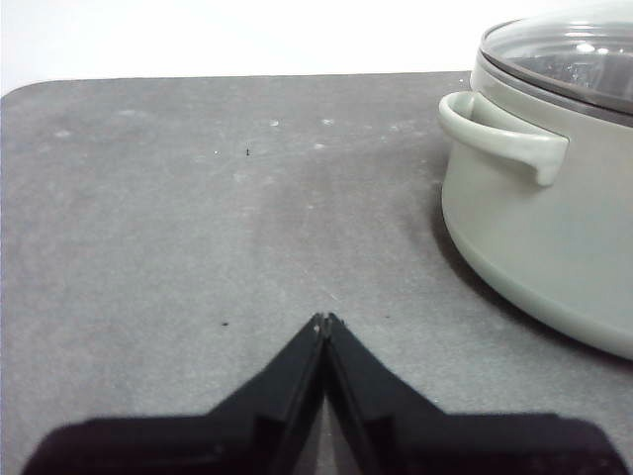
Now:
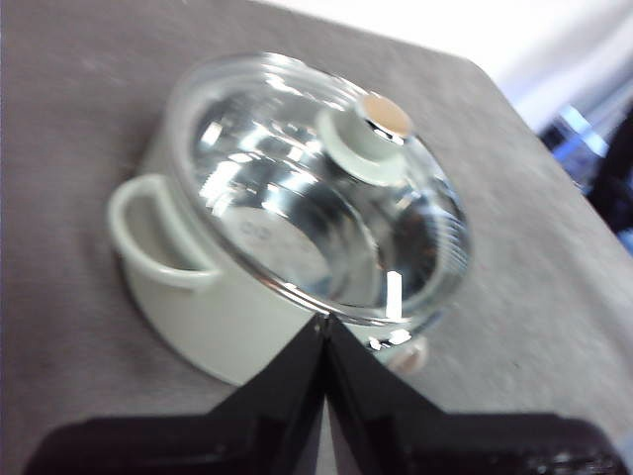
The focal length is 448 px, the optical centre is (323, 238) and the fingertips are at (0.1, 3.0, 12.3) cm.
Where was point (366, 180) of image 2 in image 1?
out of view
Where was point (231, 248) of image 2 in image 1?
[580, 99]
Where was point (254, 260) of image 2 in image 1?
[611, 101]
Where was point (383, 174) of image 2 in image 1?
out of view
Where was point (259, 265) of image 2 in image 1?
[620, 103]
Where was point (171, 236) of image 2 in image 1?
[501, 120]
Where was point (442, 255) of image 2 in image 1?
out of view
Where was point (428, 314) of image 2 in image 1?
out of view
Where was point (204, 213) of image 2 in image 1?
[536, 79]
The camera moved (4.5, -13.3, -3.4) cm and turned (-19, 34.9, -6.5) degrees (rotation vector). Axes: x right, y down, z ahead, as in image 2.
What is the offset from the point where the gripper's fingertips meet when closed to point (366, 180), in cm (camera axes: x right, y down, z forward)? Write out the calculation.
Same point in image 1: out of view, so can't triangulate
Estimated depth ~ 28.6 cm
Right of the camera = (x - centre x) * depth / focal length = (366 - 323) * 28.6 / 448 = 2.7 cm
Down from the camera = (y - centre y) * depth / focal length = (180 - 238) * 28.6 / 448 = -3.7 cm
From the fingertips = (right, down, depth) - fingertips = (2.7, -3.7, 28.6) - (0.1, 3.0, 12.3) = (2.6, -6.7, 16.3) cm
Would closing now pinch that exact spot? no
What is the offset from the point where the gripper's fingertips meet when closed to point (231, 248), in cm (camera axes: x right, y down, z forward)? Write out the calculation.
Same point in image 1: (580, 99)
Lens distortion: small
With the camera's turn undone = (580, 99) rotated by (19, -34.9, 6.5) degrees = (318, -38)
Shift in y = -38 - 248 = -286 px
Pixels from centre = -38 - 238 = -276 px
Depth = (focal length * move down - pixels from centre * move ahead) / shift = (448 * (-13.3) - (-276) * (-3.4)) / (-286) = (-5958.4 - 938.4) / (-286) = -6896.8 / (-286) = 24.1 cm
Right of the camera = (x - centre x) * depth / focal length = (231 - 323) * 24.1 / 448 = -4.9 cm
Down from the camera = (y - centre y) * depth / focal length = (248 - 238) * 24.1 / 448 = 0.5 cm
From the fingertips = (right, down, depth) - fingertips = (-4.9, 0.5, 24.1) - (0.1, 3.0, 12.3) = (-5.0, -2.5, 11.8) cm
Would closing now pinch that exact spot? no
